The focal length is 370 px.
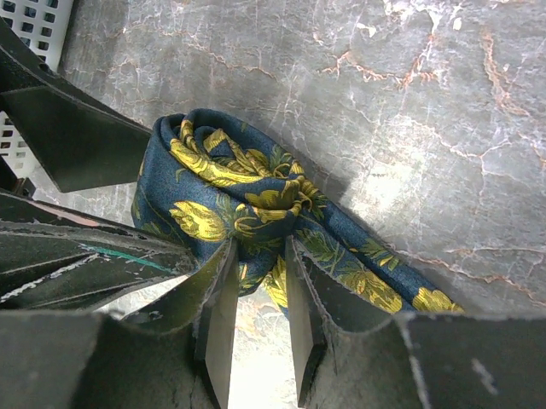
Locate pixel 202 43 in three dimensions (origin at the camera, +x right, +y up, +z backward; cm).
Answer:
(-3.9, 8.9, -20.3)

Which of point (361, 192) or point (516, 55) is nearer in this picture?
point (516, 55)

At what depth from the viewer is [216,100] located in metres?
0.200

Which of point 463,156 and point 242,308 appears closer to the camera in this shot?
point 463,156

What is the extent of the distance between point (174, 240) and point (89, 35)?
0.209 m

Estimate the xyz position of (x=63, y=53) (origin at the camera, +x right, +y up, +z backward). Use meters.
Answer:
(-0.169, 0.122, -0.293)

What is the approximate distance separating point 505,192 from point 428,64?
5.3 cm

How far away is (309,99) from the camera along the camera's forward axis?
0.166 m

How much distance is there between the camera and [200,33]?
20.3 centimetres

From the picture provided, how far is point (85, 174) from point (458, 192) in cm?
17.9

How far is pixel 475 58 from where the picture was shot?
0.421ft

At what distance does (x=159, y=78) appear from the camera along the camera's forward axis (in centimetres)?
22.6

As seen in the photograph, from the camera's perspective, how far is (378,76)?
148 mm

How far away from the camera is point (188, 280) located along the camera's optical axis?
0.325ft

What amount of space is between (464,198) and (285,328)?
0.335 ft

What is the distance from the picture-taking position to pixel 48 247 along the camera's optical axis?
123 millimetres

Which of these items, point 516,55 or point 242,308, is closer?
point 516,55
